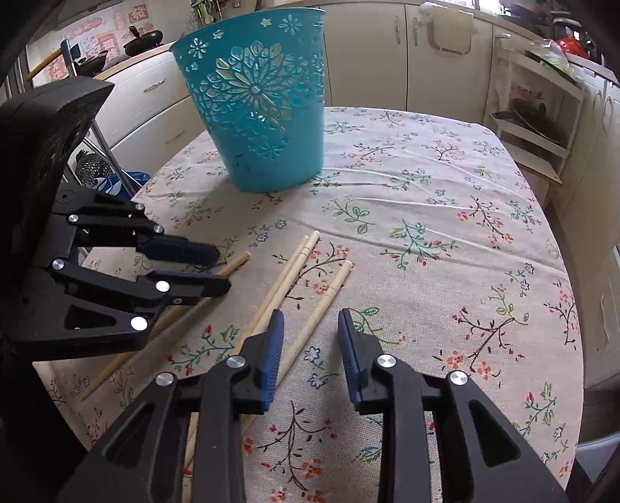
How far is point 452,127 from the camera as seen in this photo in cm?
26.6

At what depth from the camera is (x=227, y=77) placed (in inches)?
4.78

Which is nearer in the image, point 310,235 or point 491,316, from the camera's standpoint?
point 491,316

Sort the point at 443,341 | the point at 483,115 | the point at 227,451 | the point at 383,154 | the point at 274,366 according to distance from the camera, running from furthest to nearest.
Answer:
the point at 483,115 → the point at 383,154 → the point at 443,341 → the point at 274,366 → the point at 227,451

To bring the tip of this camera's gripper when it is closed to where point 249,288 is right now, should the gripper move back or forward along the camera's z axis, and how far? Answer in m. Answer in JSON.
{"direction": "forward", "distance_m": 0.025}

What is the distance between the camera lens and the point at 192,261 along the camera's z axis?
0.156 m

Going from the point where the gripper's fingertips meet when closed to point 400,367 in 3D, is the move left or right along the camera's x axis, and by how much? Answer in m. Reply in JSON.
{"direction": "right", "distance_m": 0.030}

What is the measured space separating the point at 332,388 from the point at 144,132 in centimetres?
132.2

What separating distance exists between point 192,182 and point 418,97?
1.052m

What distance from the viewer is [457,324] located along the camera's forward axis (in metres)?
0.117

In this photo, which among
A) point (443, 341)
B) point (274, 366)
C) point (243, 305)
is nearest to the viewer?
point (274, 366)

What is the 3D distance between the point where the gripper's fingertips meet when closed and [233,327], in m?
0.050

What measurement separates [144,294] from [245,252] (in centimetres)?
8.7

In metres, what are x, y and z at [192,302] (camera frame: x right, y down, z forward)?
(-0.069, 0.025, 0.125)

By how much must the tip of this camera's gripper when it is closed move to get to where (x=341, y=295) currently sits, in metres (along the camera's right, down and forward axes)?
(0.017, -0.015, 0.013)

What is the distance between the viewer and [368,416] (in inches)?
3.77

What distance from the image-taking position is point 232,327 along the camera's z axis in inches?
5.40

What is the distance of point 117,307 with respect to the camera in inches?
3.30

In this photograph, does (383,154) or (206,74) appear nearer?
(206,74)

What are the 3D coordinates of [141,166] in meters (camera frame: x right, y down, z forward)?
(-0.852, -0.468, 0.905)

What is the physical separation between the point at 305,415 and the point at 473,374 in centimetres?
9.3

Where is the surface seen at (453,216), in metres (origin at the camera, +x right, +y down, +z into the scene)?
(0.116, -0.035, 0.167)

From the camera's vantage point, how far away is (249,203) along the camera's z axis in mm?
211

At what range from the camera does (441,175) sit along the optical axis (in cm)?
20.2

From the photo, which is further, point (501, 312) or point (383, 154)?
point (383, 154)

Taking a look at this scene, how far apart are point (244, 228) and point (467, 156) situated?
260 millimetres

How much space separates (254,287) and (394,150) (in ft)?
0.689
